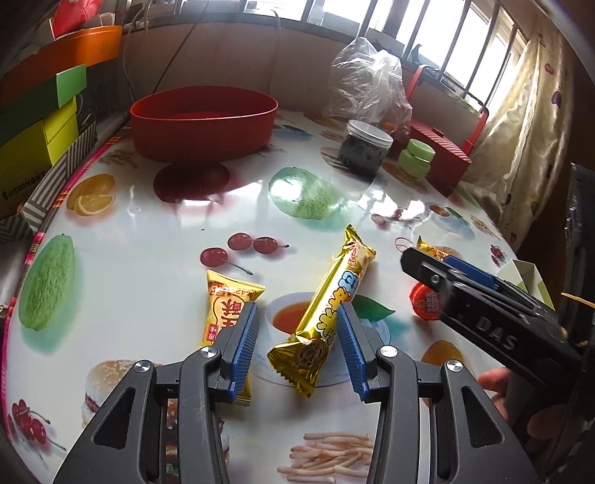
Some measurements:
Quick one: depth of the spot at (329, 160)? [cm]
30.5 cm
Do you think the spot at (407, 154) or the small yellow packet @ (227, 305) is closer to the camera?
the small yellow packet @ (227, 305)
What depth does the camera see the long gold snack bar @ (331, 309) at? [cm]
12.7 cm
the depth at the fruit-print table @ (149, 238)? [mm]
154 mm
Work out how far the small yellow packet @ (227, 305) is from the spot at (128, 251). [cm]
9.7 cm
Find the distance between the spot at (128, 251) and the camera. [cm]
14.2 cm
